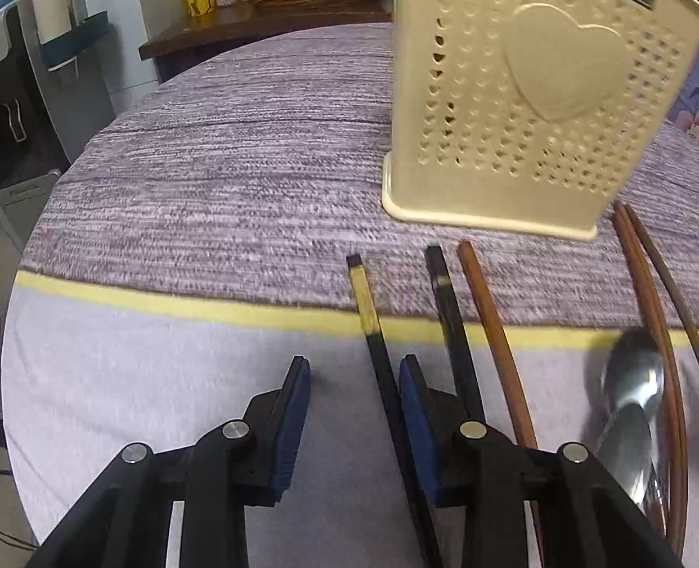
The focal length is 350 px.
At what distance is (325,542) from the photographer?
0.303 feet

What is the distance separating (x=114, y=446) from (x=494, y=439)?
140mm

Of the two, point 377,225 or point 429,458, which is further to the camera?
point 377,225

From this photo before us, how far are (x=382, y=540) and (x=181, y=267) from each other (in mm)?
150

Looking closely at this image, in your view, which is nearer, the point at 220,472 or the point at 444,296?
the point at 220,472

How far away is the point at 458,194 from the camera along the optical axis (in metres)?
0.16

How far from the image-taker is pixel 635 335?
110 millimetres

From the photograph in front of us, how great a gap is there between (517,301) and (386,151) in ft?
0.41

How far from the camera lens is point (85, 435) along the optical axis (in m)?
0.11

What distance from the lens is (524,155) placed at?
0.438 ft

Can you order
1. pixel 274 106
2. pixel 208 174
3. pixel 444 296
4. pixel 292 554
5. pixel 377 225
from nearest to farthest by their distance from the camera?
1. pixel 292 554
2. pixel 444 296
3. pixel 377 225
4. pixel 208 174
5. pixel 274 106

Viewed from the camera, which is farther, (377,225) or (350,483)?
(377,225)

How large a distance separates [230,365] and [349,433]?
0.05 meters

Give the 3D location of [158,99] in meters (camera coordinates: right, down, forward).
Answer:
(-0.202, -0.193, 0.285)

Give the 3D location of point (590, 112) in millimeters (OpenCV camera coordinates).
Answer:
(102, -72, 107)

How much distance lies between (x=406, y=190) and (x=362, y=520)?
144mm

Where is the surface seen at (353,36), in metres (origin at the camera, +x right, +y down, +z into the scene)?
(0.004, -0.338, 0.384)

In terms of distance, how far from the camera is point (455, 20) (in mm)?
89

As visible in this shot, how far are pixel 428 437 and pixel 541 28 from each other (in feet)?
0.45

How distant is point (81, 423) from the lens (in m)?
0.11

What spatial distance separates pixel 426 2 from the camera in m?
0.09

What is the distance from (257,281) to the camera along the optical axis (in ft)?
0.50

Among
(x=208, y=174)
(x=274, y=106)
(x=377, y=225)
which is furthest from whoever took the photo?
(x=274, y=106)
